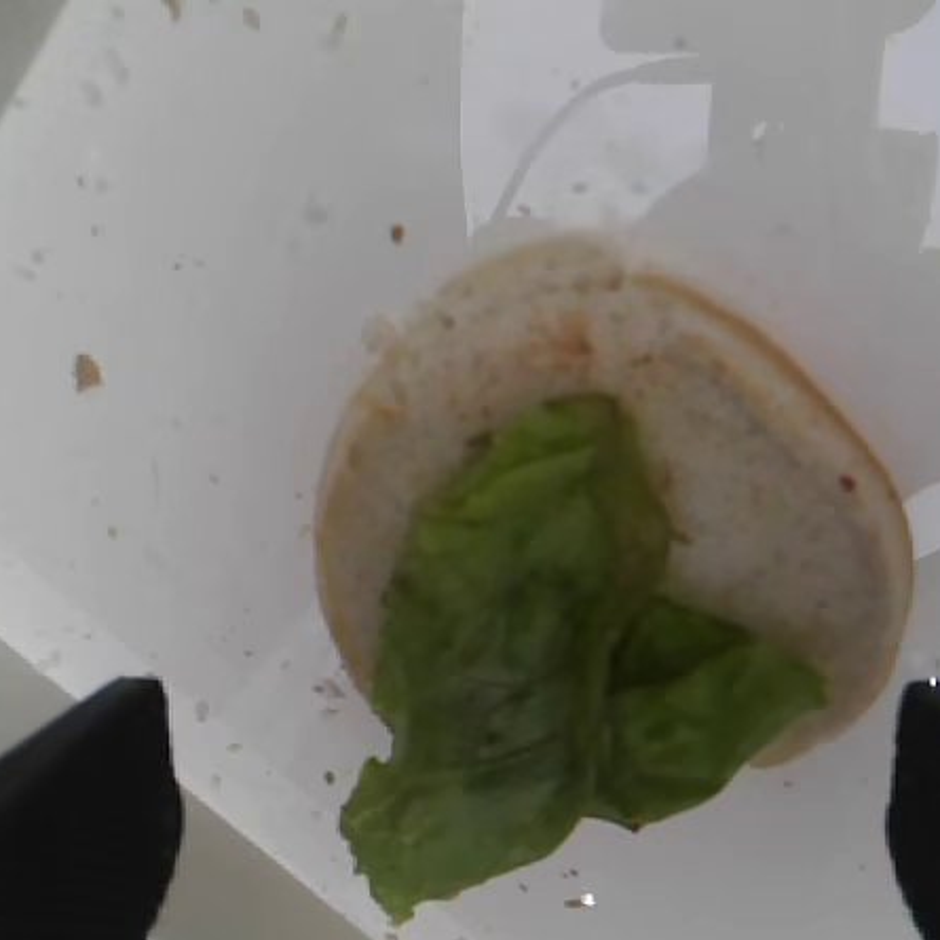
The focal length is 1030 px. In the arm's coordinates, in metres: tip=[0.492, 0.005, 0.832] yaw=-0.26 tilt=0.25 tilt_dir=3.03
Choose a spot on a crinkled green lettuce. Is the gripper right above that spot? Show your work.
Crinkled green lettuce: pixel (527, 636)
Spot straight below the gripper: (580, 638)
Error right in the picture ≈ -0.007 m
Error up in the picture ≈ 0.000 m
Picture right, in the arm's axes = (cos(yaw), sin(yaw)) = (cos(-0.26), sin(-0.26)) = (0.966, -0.257)
Picture up, in the arm's axes = (-sin(yaw), cos(yaw)) = (0.257, 0.966)
Move = error right × picture right + error up × picture up = -0.007 × (0.966, -0.257) + 0.000 × (0.257, 0.966) = (-0.007, 0.002) m
Target = tip + move = (0.492, 0.005) + (-0.007, 0.002) = (0.485, 0.007) m
Length of the move = √((-0.007)² + 0.002²) = 0.007 m
Lined up (within 0.02 m)? 0.007 < 0.02, so yes
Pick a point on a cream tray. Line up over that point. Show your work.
Cream tray: pixel (174, 254)
Spot straight below the gripper: (580, 638)
Error right in the picture ≈ -0.069 m
Error up in the picture ≈ 0.045 m
Picture right, in the arm's axes = (cos(yaw), sin(yaw)) = (cos(-0.26), sin(-0.26)) = (0.966, -0.257)
Picture up, in the arm's axes = (-sin(yaw), cos(yaw)) = (0.257, 0.966)
Move = error right × picture right + error up × picture up = -0.069 × (0.966, -0.257) + 0.045 × (0.257, 0.966) = (-0.055, 0.061) m
Target = tip + move = (0.492, 0.005) + (-0.055, 0.061) = (0.437, 0.066) m
Length of the move = √((-0.055)² + 0.061²) = 0.082 m
Lined up to begin with (within 0.02 m)? 0.082 ≥ 0.02, so no
